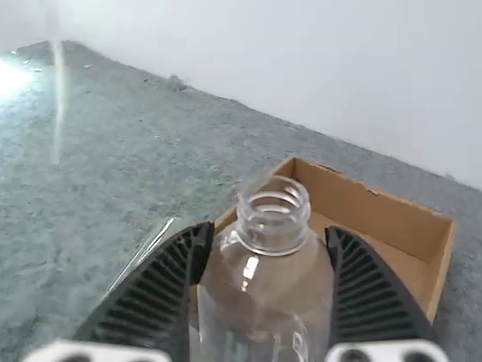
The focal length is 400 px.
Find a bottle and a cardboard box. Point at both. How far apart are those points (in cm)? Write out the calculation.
Bottle: at (264, 290), depth ≈ 11.0 cm
Cardboard box: at (409, 234), depth ≈ 36.3 cm
Offset in the image plane ≈ 12.7 cm
Depth offset = 36.3 − 11.0 = 25.3 cm
Distance = √(offset in the image plane² + depth offset²) = √(12.7² + 25.3²) = 28.3 cm
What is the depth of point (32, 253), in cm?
31.8
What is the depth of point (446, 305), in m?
0.335
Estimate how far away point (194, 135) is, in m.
0.510
